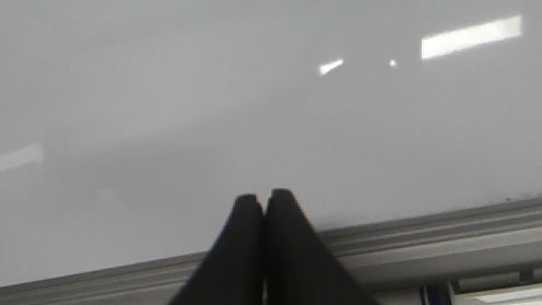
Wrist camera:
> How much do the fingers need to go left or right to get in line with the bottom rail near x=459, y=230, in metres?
For the fingers to line up with the bottom rail near x=459, y=230, the hand should shift 0.057 metres right.
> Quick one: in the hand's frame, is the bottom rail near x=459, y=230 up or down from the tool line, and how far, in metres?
The up/down offset of the bottom rail near x=459, y=230 from the tool axis, in gripper coordinates, is 0.025 metres down.
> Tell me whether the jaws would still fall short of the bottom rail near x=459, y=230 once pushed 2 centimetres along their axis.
Yes
